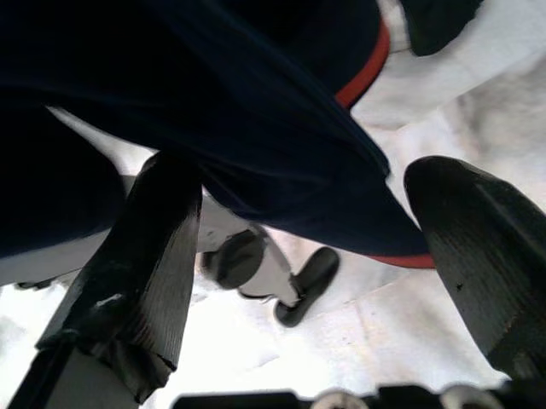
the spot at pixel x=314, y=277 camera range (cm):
68.2
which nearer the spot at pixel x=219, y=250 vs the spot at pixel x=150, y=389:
spot at pixel x=150, y=389
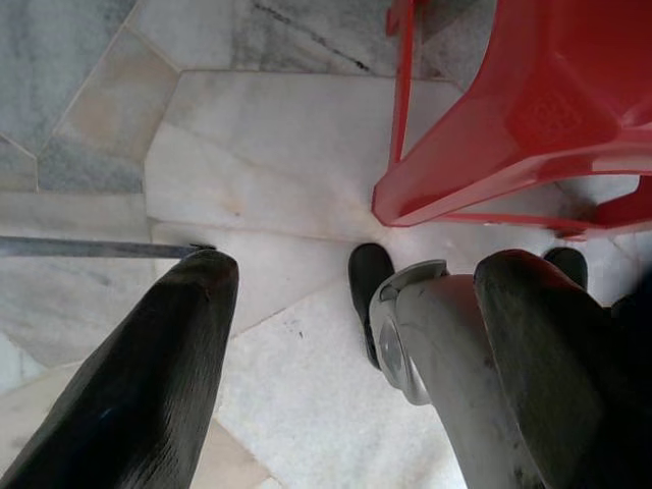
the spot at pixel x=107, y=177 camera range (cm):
60.4
